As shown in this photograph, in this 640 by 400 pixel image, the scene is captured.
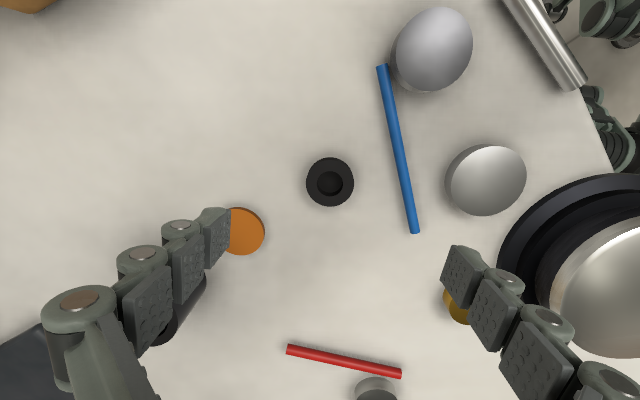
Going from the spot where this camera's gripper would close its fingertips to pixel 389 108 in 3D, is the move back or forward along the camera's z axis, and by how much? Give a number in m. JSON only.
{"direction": "forward", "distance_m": 0.082}

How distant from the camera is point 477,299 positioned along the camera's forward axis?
0.380 ft

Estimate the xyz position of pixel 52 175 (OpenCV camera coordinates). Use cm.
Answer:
(-26.6, -2.4, 27.2)

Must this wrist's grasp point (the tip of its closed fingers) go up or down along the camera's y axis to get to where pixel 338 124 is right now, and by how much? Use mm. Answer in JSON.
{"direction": "up", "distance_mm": 92}

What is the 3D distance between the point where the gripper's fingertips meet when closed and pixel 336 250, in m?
0.142

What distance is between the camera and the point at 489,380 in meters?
0.335

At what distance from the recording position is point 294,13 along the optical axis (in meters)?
0.218

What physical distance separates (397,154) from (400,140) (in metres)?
0.012

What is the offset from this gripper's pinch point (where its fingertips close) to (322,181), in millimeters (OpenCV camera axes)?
(-7, -42, 113)

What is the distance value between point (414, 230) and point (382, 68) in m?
0.148

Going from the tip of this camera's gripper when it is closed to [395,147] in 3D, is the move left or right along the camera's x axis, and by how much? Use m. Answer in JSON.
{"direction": "right", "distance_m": 0.057}

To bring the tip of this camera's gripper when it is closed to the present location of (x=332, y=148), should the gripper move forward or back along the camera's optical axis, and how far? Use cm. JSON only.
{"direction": "forward", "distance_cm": 10.4}

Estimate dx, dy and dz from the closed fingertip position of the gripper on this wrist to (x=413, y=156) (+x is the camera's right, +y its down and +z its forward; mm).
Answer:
(76, -64, 104)

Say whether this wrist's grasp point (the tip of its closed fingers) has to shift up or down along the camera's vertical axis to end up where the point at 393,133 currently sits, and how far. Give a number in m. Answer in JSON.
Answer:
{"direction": "up", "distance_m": 0.082}

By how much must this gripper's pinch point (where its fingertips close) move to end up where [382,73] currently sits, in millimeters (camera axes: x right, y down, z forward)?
(41, -126, 74)

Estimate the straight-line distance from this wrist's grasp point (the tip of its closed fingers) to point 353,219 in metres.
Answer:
0.129

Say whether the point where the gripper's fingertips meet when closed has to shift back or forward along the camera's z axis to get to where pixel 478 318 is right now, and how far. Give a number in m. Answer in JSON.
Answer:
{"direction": "back", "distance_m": 0.034}

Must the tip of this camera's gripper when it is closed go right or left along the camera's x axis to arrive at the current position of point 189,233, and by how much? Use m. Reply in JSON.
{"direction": "left", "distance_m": 0.063}

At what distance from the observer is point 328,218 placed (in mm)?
275
